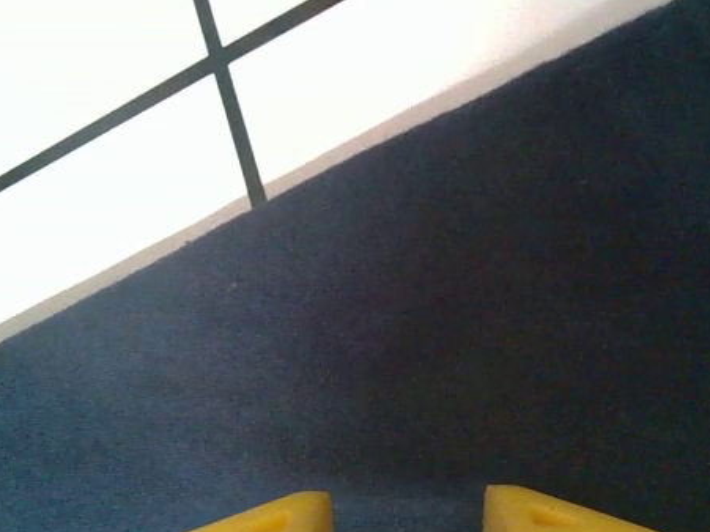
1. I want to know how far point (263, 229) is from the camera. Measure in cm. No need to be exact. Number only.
12
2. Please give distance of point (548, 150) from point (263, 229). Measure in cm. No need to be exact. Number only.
6
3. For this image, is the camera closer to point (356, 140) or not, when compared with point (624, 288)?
No
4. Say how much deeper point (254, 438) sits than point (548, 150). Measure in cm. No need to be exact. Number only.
2
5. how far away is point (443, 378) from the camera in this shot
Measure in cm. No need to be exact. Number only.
11
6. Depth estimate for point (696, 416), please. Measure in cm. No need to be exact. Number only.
9
